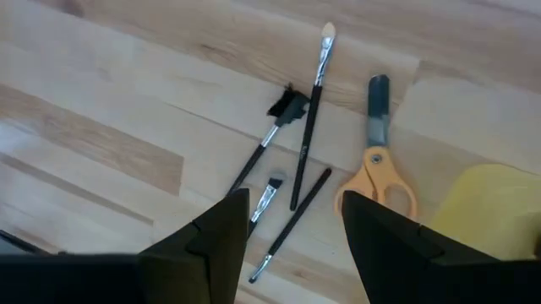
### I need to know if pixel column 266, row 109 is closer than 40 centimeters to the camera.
yes

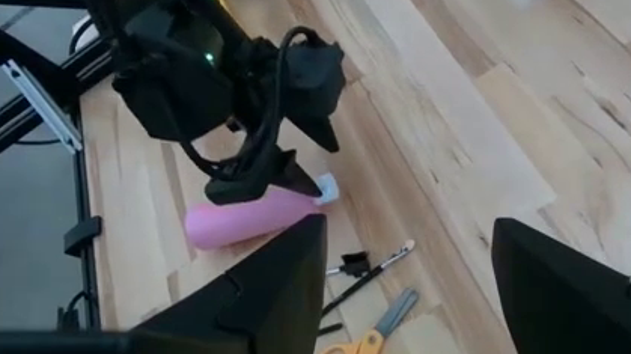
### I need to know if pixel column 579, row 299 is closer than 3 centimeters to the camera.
no

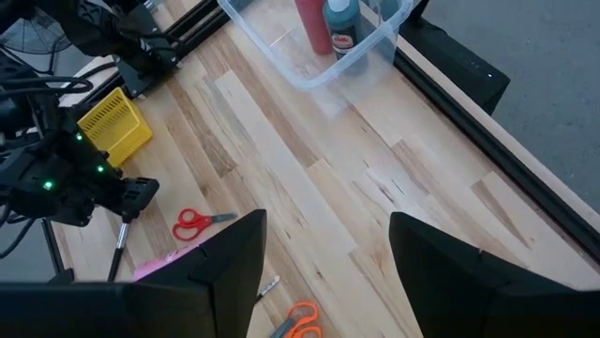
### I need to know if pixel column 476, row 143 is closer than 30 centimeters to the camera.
no

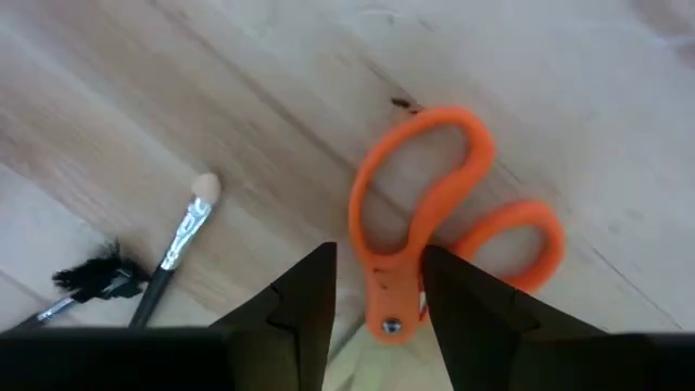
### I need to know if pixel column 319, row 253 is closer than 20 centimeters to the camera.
yes

